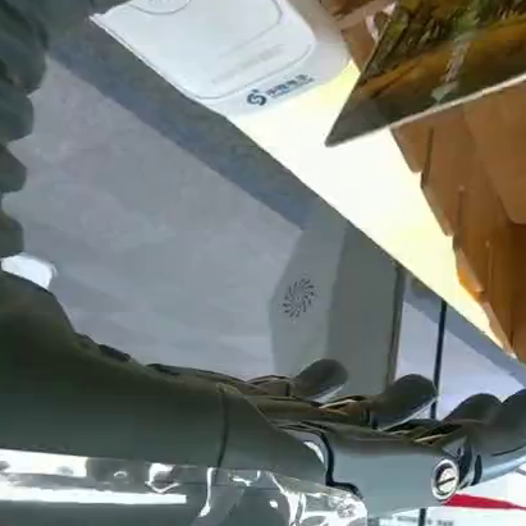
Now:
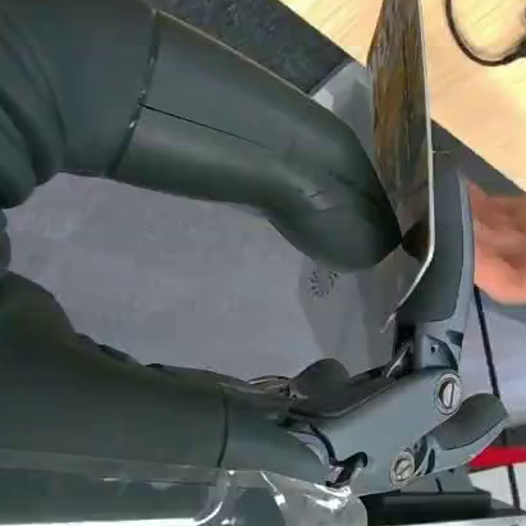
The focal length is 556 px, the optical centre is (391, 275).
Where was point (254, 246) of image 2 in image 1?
[242, 218]
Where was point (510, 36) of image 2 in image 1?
hidden
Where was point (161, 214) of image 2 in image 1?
[159, 167]
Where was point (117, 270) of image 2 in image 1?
[100, 202]
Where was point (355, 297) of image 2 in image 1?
[323, 331]
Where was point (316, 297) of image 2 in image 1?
[286, 316]
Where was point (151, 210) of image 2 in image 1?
[150, 161]
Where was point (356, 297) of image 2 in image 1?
[324, 332]
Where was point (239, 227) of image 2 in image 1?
[233, 199]
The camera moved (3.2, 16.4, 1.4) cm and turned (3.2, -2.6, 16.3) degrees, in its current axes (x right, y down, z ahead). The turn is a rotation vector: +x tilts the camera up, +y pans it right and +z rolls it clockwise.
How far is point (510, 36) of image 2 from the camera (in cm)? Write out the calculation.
In image 1: hidden, so can't triangulate
Depth by eye ≈ 42.0 cm
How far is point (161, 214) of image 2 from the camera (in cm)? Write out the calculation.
In image 1: (159, 167)
Lens distortion: small
Without the rotation = (159, 167) rotated by (-3.2, 2.6, -16.3) degrees = (173, 264)
Disparity in y = 264 - 214 = 50 px
Pixels from centre = 264 - 275 = -11 px
Depth = (focal length · move down - pixels from centre · move ahead) / disparity = (556 · 16.4 - (-11) · 1.4) / 50 = (9118.4 - (-15.4)) / 50 = 9133.8 / 50 = 182.7 cm
